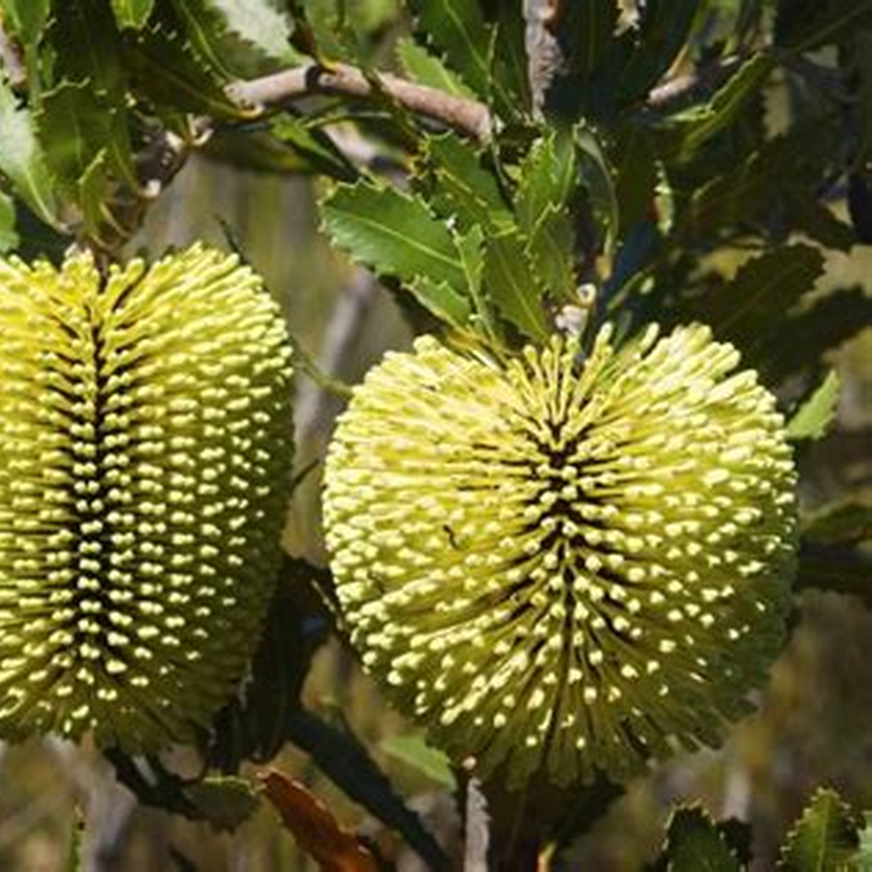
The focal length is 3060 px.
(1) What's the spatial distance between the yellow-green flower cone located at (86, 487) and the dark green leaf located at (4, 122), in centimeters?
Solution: 8.5 centimeters
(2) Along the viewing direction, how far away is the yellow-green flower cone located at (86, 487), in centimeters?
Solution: 55.7 centimeters
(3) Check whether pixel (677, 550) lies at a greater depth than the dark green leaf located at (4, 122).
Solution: no
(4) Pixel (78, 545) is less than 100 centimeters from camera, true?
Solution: yes
